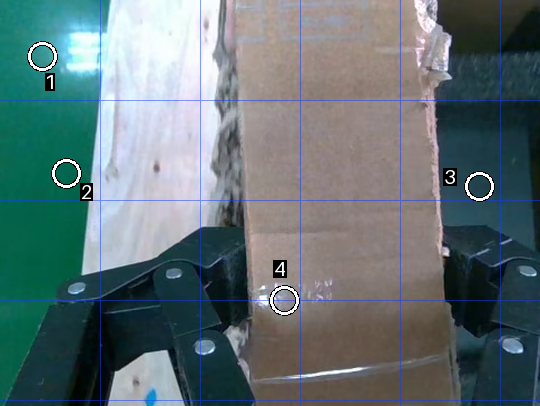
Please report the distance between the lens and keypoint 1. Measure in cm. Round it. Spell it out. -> Fifty centimetres.
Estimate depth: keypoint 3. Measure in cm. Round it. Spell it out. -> Forty-eight centimetres.
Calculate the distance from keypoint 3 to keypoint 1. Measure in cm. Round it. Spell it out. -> Forty-six centimetres.
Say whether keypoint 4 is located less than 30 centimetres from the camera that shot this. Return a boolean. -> True
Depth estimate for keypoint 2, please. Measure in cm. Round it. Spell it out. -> Forty-nine centimetres.
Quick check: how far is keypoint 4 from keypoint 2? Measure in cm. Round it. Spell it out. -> Forty-two centimetres.
